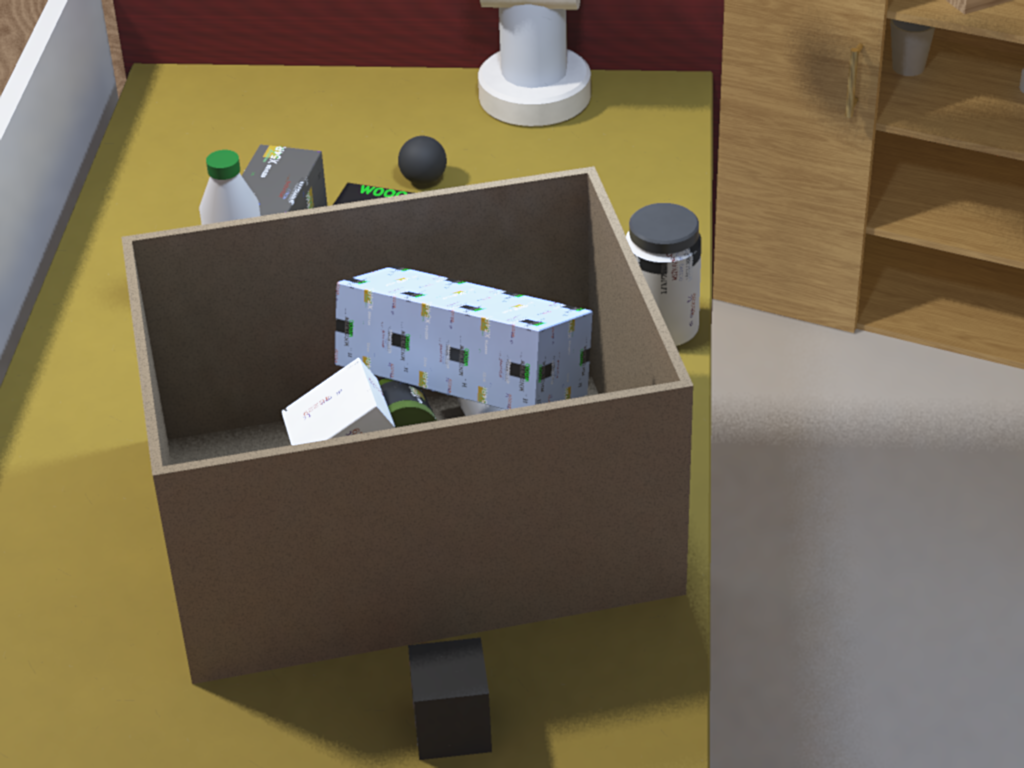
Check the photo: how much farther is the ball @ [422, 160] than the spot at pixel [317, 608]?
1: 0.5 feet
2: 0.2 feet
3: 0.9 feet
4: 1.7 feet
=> 4
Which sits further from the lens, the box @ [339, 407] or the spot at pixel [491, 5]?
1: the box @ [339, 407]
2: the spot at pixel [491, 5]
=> 2
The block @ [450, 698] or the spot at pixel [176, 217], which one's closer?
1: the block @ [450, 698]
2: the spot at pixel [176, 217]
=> 1
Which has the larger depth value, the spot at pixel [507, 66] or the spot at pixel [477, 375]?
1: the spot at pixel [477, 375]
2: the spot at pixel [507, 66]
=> 2
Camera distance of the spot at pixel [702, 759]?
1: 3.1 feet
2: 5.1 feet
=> 2
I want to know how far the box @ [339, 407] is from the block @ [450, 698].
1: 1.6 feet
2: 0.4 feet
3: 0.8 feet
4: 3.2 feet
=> 3
